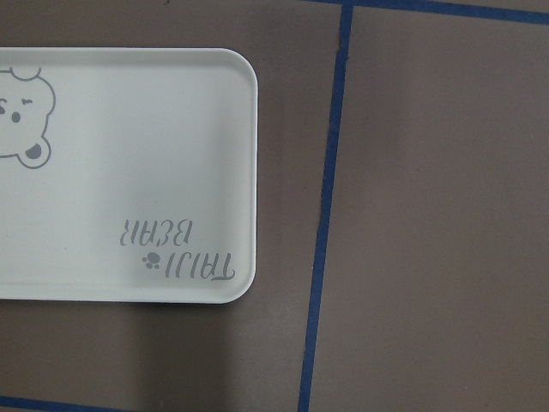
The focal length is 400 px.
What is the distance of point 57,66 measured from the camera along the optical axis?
0.355 m

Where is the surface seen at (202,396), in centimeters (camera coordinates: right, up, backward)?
(-6.8, -18.0, -37.2)

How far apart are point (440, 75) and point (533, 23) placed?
0.308ft

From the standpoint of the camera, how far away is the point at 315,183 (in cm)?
36.0

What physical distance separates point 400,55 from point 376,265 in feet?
0.624

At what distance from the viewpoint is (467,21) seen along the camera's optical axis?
1.153 ft

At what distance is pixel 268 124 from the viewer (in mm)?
357

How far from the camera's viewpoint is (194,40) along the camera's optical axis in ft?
1.162

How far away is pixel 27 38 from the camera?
1.166 feet

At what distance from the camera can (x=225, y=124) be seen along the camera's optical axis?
357mm

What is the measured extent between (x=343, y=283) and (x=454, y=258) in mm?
104

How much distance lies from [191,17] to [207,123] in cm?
9.4

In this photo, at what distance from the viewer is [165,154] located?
359 mm

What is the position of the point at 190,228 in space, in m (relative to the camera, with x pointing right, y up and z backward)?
(-0.078, -0.022, -0.363)

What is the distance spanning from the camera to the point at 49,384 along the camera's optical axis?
373mm

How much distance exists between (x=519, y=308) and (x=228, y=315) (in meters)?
0.269

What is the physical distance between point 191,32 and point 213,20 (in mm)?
22

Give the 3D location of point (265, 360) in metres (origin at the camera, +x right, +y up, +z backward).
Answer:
(-0.009, -0.146, -0.370)
